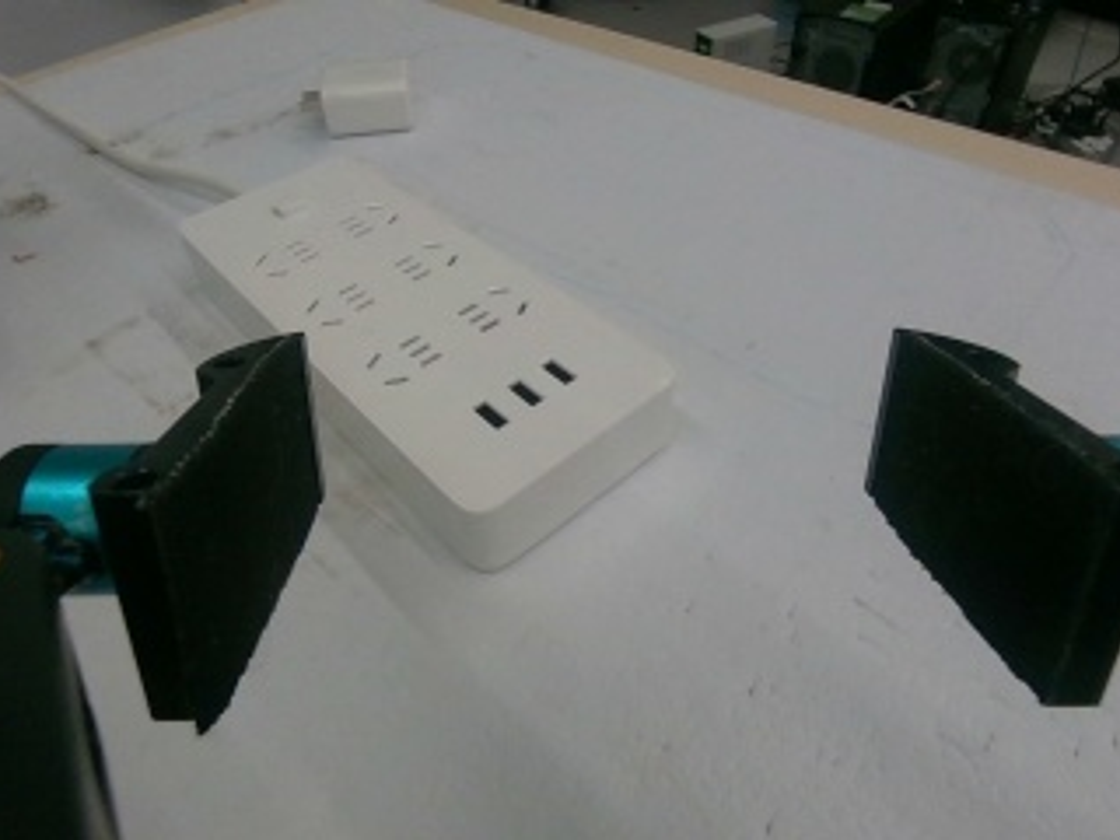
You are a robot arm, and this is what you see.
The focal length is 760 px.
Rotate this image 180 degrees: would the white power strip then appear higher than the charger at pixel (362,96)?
Yes.
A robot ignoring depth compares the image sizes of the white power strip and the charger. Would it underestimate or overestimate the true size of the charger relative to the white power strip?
Underestimate.
